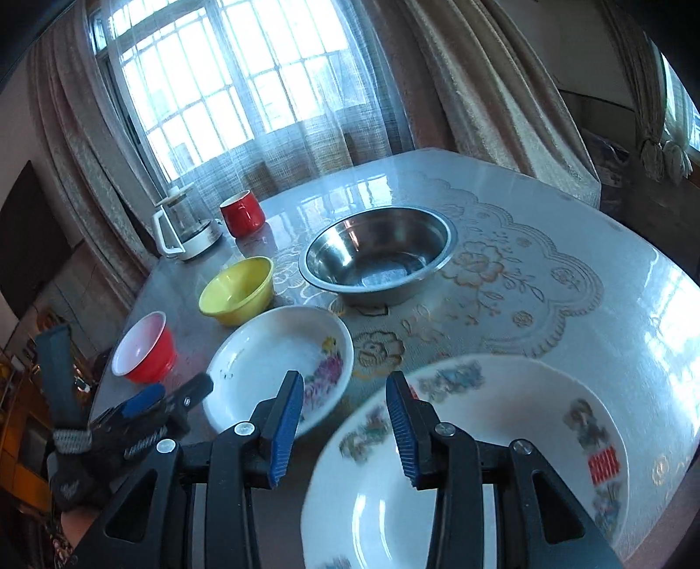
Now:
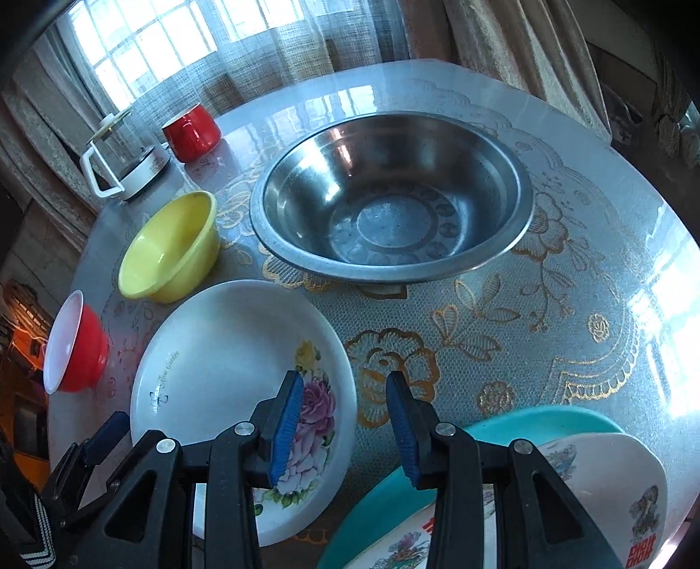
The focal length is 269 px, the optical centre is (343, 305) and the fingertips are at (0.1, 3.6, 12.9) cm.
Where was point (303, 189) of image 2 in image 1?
[329, 257]
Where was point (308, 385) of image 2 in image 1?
[328, 358]
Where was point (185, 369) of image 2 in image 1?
[247, 358]
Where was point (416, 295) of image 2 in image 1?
[393, 312]
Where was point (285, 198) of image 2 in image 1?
[319, 259]
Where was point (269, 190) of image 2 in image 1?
[310, 254]
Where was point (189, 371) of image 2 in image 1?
[249, 361]
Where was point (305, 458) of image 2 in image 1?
[323, 395]
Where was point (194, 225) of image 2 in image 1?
[256, 278]
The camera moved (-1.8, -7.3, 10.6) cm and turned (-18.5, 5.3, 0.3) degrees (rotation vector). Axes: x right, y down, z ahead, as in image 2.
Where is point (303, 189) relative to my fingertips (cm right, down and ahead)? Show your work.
In image 1: (329, 257)
Lens distortion: too large to triangulate
Depth by eye ≈ 17.6 cm
Right of the camera ≈ -2.9 cm
Down from the camera ≈ -8.2 cm
Offset = (right, down, depth) - fingertips = (-2.9, -8.2, 17.6) - (0.1, 3.6, 12.9) = (-3.0, -11.8, 4.7) cm
Between the fingers? no
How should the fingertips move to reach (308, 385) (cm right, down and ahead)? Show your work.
In image 1: (328, 358)
Lens distortion: small
With the camera's turn undone = (328, 358) rotated by (18.5, -5.3, -0.3) degrees = (303, 270)
Disparity in y = 270 - 385 = -115 px
Pixels from centre = 270 - 305 = -35 px
Depth = (focal length · move down - pixels from centre · move ahead) / disparity = (269 · (-7.3) - (-35) · 10.6) / (-115) = (-1963.7 - (-371)) / (-115) = -1592.7 / (-115) = 13.8 cm
Right of the camera ≈ -1.9 cm
Down from the camera ≈ 4.3 cm
Offset = (right, down, depth) - fingertips = (-1.9, 4.3, 13.8) - (0.1, 3.6, 12.9) = (-2.0, 0.7, 0.9) cm
Between the fingers? maybe
